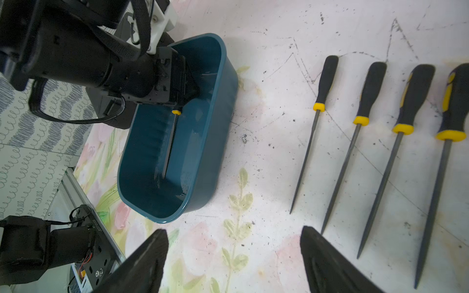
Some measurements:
Prompt: How much lateral travel brings the tool tip in line with the shallow dark teal plastic tub seen at (x=150, y=194)? Report lengths in centimeters.
Response: Left: 13.7 cm.

Prompt: How much reach is still needed along the approach axis to get level with the shallow dark teal plastic tub seen at (x=150, y=194)? Report lengths in centimeters.
Response: 14.5 cm.

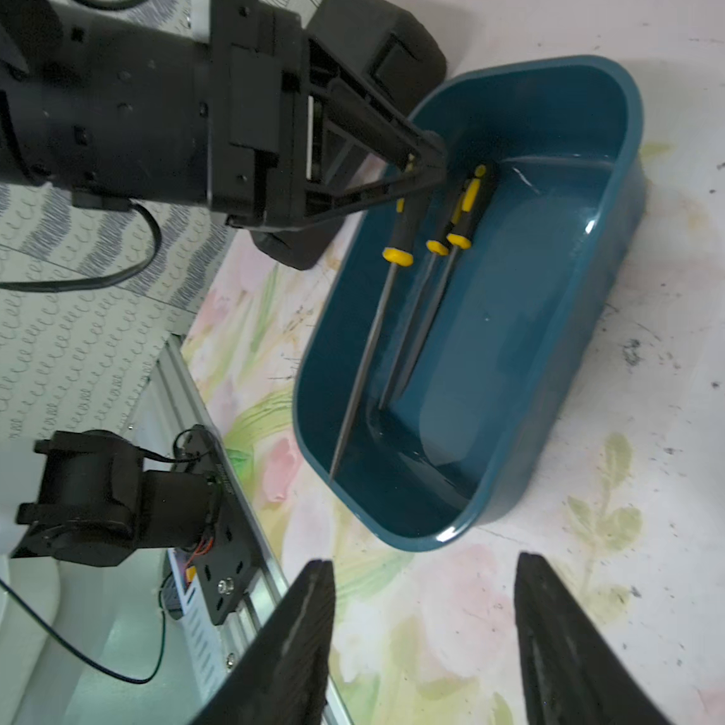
Prompt: How much lateral travel brings the tool tip in line with the shallow dark teal plastic tub seen at (x=440, y=457)? Report lengths in centimeters.
Response: Right: 1.2 cm.

Prompt: How much reach is still needed along the approach axis to get level with the shallow dark teal plastic tub seen at (x=440, y=457)? Report lengths in centimeters.
Response: 15.2 cm.

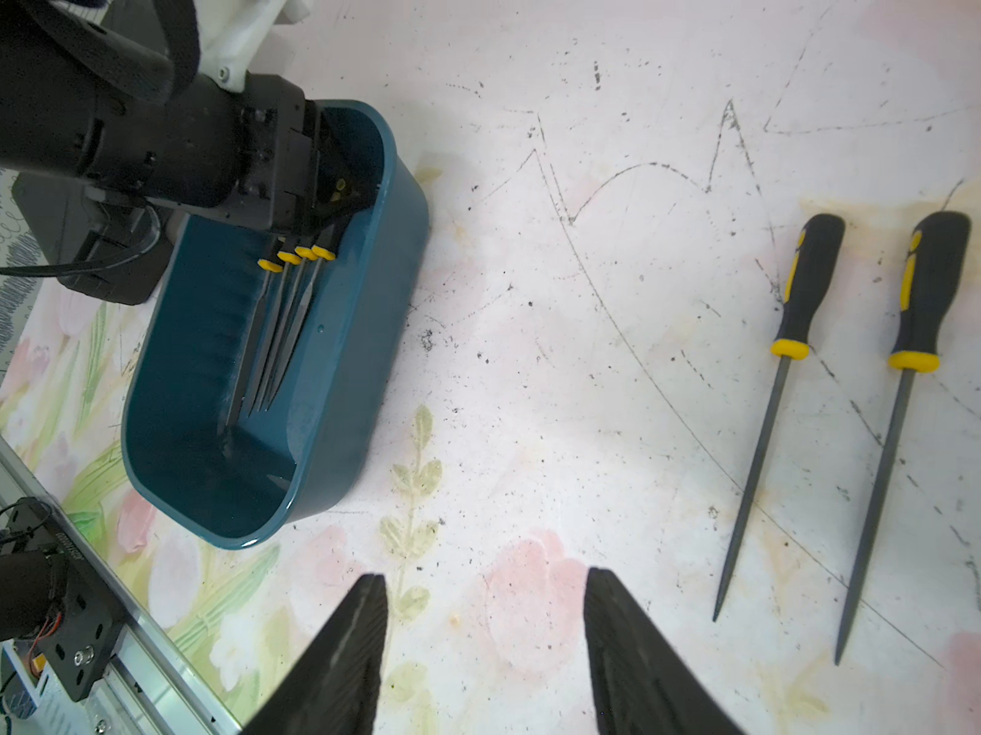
Prompt: How much lateral travel brings the tool tip in line with the shallow dark teal plastic tub seen at (x=259, y=476)? Report lengths in centimeters.
Response: Left: 16.0 cm.

Prompt: How much reach is still needed along the approach axis to get level with the shallow dark teal plastic tub seen at (x=259, y=476)? Report lengths in centimeters.
Response: 16.5 cm.

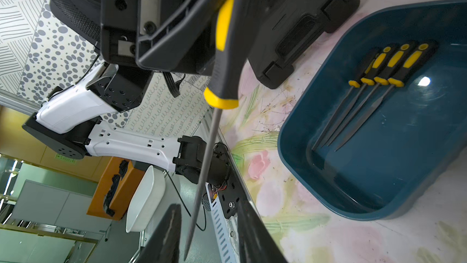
Prompt: How much lateral travel brings the tool tip in line with the shallow dark teal plastic tub seen at (x=369, y=180)? Report lengths in centimeters.
Response: Right: 21.2 cm.

Prompt: How much reach is still needed along the approach axis to get level with the shallow dark teal plastic tub seen at (x=369, y=180)? Report lengths in centimeters.
Response: 11.3 cm.

